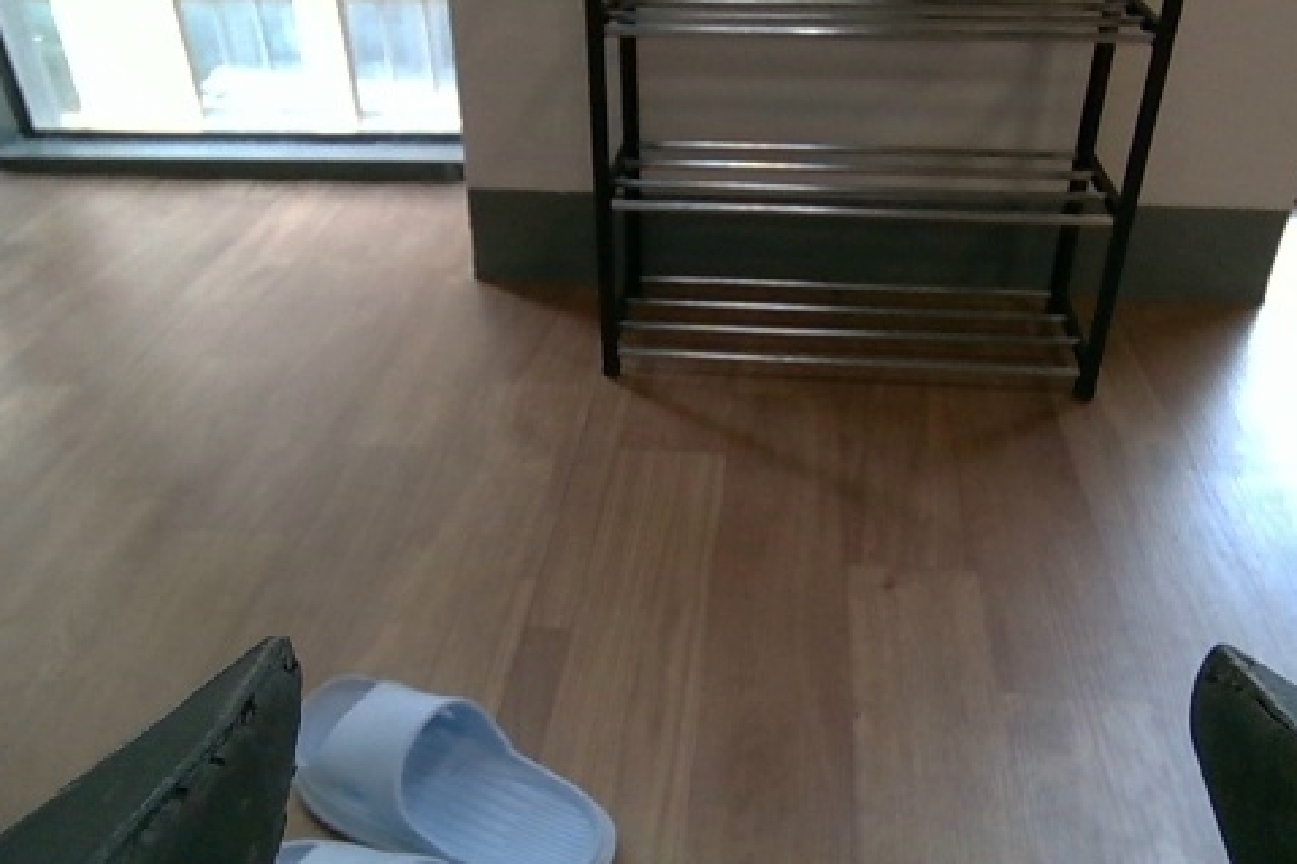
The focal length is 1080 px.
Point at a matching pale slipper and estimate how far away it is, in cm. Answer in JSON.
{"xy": [407, 770], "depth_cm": 68.8}
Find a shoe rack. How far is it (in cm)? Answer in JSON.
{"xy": [1051, 190], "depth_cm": 117.9}
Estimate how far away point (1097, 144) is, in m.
1.151
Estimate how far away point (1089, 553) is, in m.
0.878
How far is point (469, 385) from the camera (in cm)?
109.4
